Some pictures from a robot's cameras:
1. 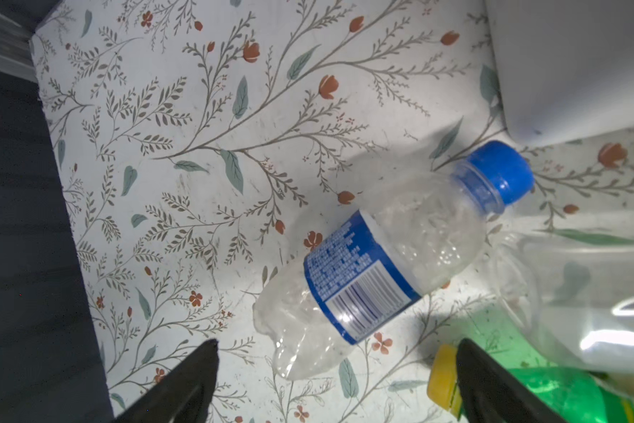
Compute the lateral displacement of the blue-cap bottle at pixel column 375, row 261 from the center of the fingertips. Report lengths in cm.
2.0 centimetres right
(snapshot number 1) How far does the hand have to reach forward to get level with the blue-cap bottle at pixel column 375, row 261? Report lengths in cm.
3.3 centimetres
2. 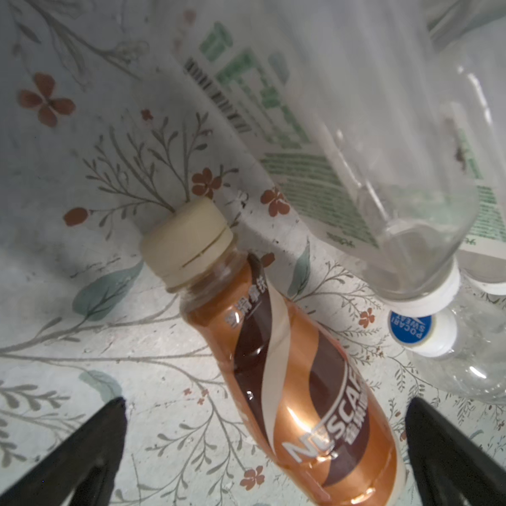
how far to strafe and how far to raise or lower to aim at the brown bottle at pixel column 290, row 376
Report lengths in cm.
1.1 centimetres right, 0.0 centimetres up
